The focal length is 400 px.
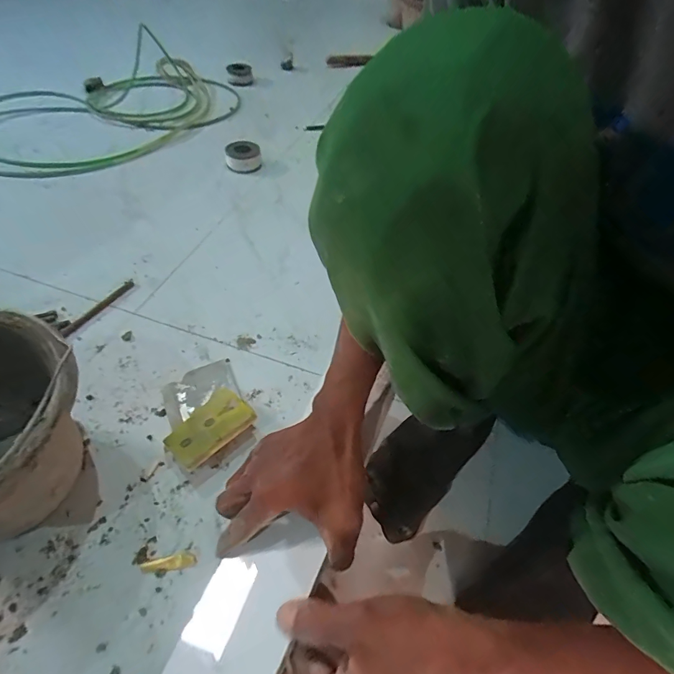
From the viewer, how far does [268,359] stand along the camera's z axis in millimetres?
625

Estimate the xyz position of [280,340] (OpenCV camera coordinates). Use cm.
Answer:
(-9.3, 0.6, 64.8)

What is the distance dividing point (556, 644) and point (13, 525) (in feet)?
1.75

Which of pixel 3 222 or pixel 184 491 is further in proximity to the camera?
pixel 3 222

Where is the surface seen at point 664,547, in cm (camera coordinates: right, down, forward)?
(14.1, 9.0, 17.0)

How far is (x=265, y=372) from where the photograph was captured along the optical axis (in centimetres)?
60.7

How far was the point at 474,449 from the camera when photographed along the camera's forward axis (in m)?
0.50

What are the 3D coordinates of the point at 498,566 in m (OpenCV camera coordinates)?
(0.185, 0.262, 0.452)

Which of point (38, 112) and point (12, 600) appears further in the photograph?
point (38, 112)

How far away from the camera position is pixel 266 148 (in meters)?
1.05

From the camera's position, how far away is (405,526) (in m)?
0.45

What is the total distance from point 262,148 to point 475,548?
100.7cm

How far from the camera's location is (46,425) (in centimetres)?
36.1

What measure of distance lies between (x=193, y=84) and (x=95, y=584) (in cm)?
148.4

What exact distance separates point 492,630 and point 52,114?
139.9 cm

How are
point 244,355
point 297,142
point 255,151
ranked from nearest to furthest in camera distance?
point 244,355
point 255,151
point 297,142

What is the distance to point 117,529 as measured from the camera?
0.46m

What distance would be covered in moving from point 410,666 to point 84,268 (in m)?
0.79

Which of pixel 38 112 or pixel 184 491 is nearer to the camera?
pixel 184 491

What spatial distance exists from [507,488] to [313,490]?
0.959 feet

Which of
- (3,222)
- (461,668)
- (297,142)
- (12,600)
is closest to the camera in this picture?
(461,668)

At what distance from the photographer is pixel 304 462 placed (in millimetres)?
347

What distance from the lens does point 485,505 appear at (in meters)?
0.49
